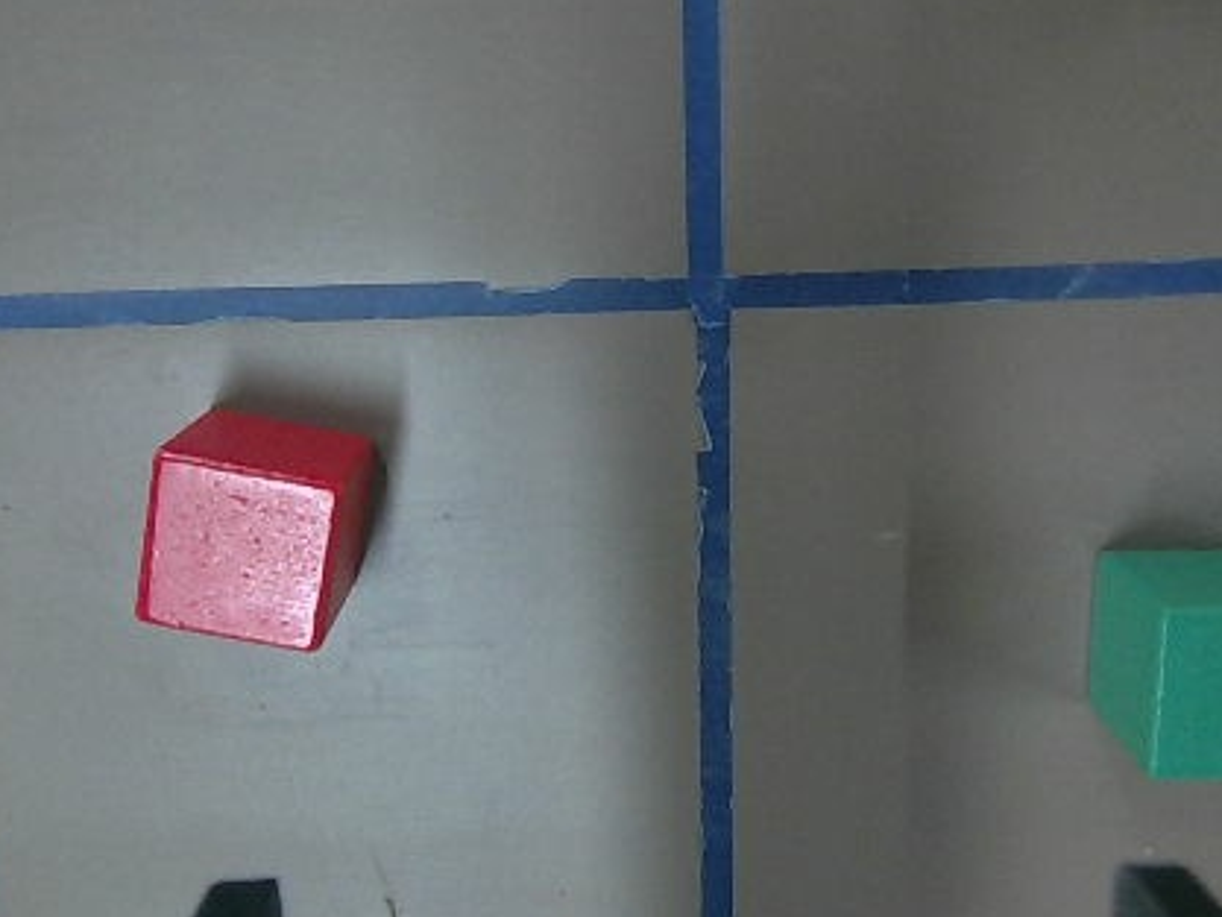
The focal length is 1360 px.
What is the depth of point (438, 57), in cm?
37.2
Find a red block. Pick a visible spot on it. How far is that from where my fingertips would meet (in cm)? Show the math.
Where the fingertips would meet: at (687, 902), depth ≈ 16.0 cm
Red block: at (259, 514), depth ≈ 34.9 cm
Ahead = object depth - fingertip depth = 34.9 - 16.0 = 18.9 cm
Right of the fingertips ≈ -9.5 cm
Down from the fingertips ≈ -3.2 cm
Distance = √(ahead² + right² + down²) = √(18.9² + (-9.5)² + (-3.2)²) = 21.4 cm
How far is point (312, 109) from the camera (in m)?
0.38
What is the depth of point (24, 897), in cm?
43.2
